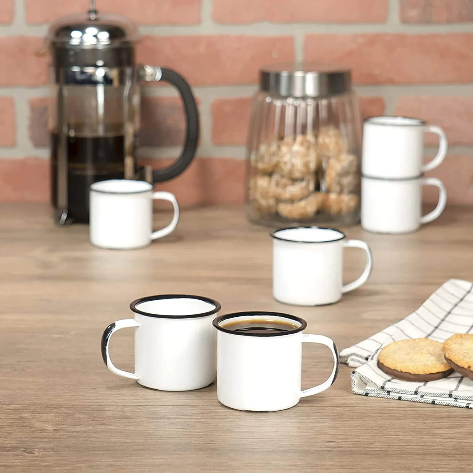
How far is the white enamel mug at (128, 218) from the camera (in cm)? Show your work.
Endpoints: (89, 214), (179, 214)
Actual span ~ 9.5 cm
Apparent span = 179 - 89 = 90 px
Focal length ~ 1970 px
Depth = focal length * actual span / apparent span = 1970 * 9.5 / 90 = 207.9 cm
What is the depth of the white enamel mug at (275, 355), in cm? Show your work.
Endpoints: (216, 361), (339, 361)
Actual span ~ 10.6 cm
Apparent span = 339 - 216 = 123 px
Depth = focal length * actual span / apparent span = 1970 * 10.6 / 123 = 169.8 cm
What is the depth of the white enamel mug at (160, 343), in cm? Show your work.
Endpoints: (100, 343), (215, 343)
Actual span ~ 10.1 cm
Apparent span = 215 - 100 = 115 px
Depth = focal length * actual span / apparent span = 1970 * 10.1 / 115 = 173.0 cm
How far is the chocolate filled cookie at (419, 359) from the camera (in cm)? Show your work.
Endpoints: (377, 364), (445, 359)
Actual span ~ 6.0 cm
Apparent span = sqrt((445 - 377)**2 + (364 - 359)**2) = 68 px
Depth = focal length * actual span / apparent span = 1970 * 6.0 / 68 = 173.8 cm
